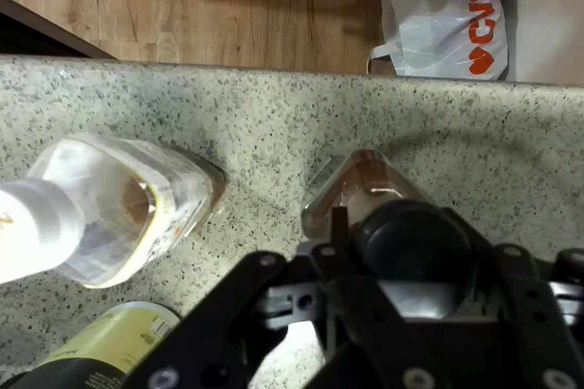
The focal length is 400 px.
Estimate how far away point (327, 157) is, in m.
0.339
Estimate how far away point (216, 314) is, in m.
0.096
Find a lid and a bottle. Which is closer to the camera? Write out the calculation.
Lid: pixel (28, 216), depth ≈ 11.8 cm
Bottle: pixel (115, 195), depth ≈ 15.8 cm
Depths: 11.8 < 15.8
Closer to the camera: lid
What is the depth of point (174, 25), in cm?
111.4
